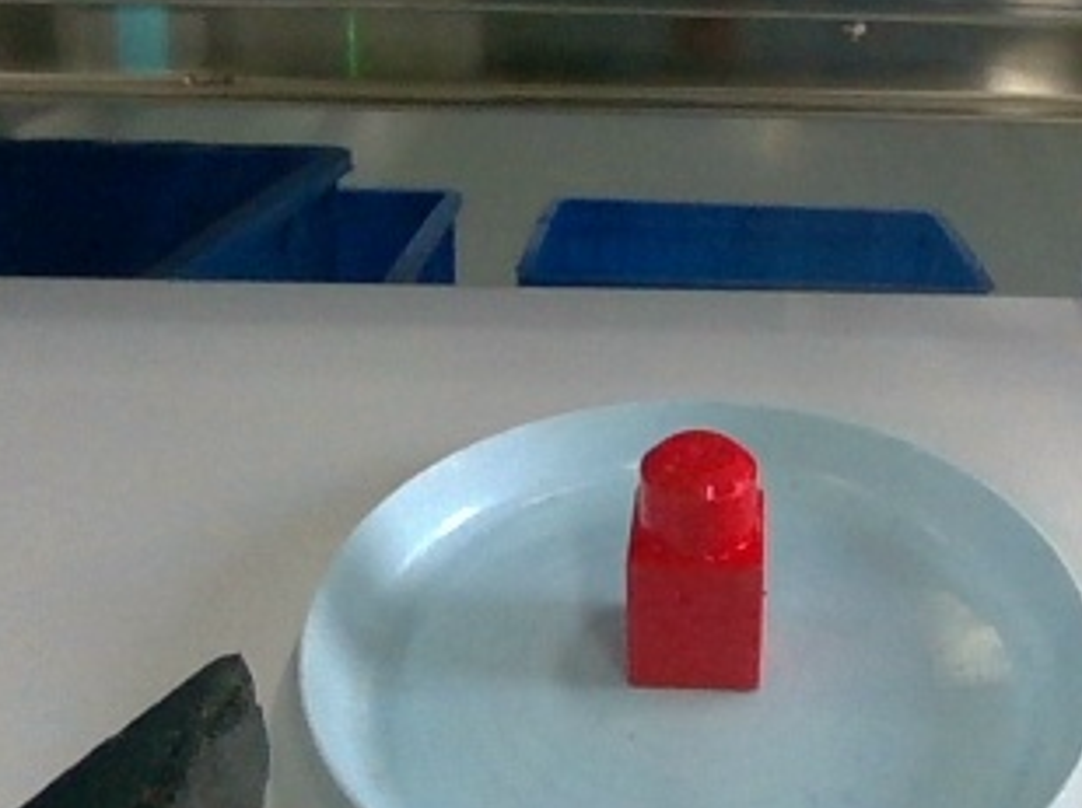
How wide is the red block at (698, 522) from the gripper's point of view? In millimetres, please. Roughly 31 mm.
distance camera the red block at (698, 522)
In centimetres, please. 31.4 cm or so.
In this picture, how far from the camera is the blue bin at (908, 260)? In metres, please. Approximately 1.316 m.
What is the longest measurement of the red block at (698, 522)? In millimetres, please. Approximately 61 mm.
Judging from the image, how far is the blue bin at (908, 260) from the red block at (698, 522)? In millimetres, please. roughly 1031 mm
